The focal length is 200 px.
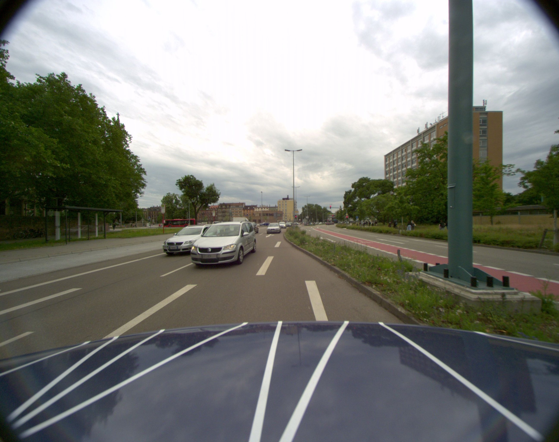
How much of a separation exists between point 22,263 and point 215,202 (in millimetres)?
34591

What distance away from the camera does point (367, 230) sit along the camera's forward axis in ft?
112

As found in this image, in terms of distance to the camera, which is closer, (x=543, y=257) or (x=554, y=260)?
(x=554, y=260)

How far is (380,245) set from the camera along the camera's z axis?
46.7 feet

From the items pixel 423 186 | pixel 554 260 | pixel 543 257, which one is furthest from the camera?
pixel 423 186

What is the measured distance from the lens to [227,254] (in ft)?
21.8

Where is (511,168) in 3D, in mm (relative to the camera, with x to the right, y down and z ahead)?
(53608, -12567, 45556)

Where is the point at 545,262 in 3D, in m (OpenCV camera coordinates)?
(11.54, 1.72, 8.54)

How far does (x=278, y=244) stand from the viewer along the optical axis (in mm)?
14592

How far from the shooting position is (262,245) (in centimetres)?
1346

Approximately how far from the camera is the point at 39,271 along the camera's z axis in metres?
7.64

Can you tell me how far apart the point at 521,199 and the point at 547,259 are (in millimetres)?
94870

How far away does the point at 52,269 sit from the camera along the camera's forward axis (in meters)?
8.08

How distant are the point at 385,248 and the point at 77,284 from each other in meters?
14.5

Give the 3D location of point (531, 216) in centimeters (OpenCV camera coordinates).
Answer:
(3547, -100, 2779)

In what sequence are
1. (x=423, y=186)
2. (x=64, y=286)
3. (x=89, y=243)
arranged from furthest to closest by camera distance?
1. (x=423, y=186)
2. (x=89, y=243)
3. (x=64, y=286)

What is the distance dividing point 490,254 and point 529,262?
230 centimetres

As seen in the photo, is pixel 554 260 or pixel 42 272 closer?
pixel 42 272

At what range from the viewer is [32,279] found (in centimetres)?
664

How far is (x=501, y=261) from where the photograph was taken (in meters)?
8.76

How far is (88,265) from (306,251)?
990 cm

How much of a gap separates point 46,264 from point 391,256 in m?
16.0
